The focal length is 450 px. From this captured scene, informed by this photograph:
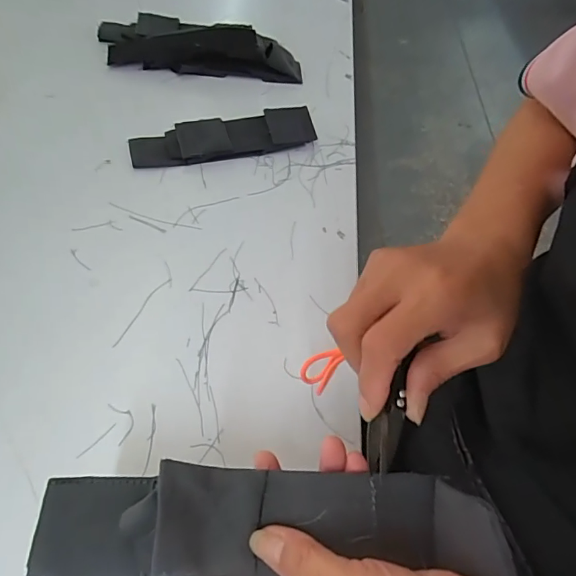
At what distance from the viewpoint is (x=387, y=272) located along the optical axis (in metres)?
0.23

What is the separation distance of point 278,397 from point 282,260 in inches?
4.91

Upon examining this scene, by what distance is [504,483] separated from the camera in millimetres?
300

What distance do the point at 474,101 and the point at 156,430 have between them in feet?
6.26

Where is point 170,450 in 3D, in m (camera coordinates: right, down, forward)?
(-0.081, 0.111, 0.315)

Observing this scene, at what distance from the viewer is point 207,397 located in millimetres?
339

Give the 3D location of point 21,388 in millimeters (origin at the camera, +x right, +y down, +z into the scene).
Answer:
(-192, 72, 320)

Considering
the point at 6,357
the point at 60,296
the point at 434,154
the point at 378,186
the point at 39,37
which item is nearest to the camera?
the point at 6,357

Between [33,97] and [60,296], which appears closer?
[60,296]

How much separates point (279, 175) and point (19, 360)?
29.2 cm

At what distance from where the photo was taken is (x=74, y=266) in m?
0.38

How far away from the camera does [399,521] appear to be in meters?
0.23

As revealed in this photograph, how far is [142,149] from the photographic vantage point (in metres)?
0.46

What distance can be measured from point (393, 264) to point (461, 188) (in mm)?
1602

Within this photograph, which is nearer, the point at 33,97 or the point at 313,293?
the point at 313,293

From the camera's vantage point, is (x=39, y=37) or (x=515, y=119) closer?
(x=515, y=119)

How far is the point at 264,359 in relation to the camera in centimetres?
36.4

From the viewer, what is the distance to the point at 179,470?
0.22m

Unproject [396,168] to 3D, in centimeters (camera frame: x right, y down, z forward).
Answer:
(39.2, -43.7, 165.9)

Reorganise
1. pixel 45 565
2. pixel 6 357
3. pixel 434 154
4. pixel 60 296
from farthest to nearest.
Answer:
pixel 434 154 → pixel 60 296 → pixel 6 357 → pixel 45 565

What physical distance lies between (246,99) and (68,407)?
423 millimetres

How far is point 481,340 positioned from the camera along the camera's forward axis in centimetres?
23.1
